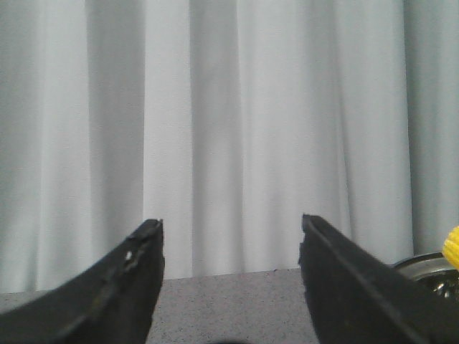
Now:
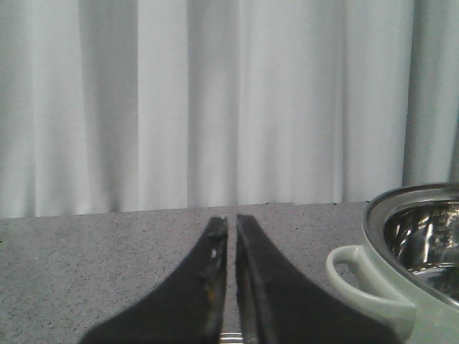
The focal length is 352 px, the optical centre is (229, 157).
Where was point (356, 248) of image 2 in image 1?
hidden
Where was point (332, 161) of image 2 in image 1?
[339, 224]
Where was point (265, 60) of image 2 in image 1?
[266, 127]
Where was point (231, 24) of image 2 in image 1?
[232, 94]
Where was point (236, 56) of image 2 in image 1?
[238, 124]
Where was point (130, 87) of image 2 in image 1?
[135, 157]
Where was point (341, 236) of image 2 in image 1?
hidden
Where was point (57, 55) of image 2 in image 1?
[66, 129]
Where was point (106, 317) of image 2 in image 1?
out of view
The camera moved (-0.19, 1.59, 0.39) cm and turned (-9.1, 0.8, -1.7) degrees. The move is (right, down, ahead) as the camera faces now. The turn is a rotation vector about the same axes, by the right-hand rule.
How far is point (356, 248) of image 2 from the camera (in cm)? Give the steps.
Same point in image 1: hidden, so can't triangulate
Depth by eye ≈ 28.5 cm
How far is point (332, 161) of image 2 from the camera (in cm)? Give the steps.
Same point in image 1: (339, 224)
Lens distortion: small
Corrected for the turn = (339, 224) rotated by (9.1, -0.8, 1.7) degrees = (331, 170)
Parallax in y = 170 - 161 = 9 px, too small to triangulate
Depth by eye ≈ 65.4 cm
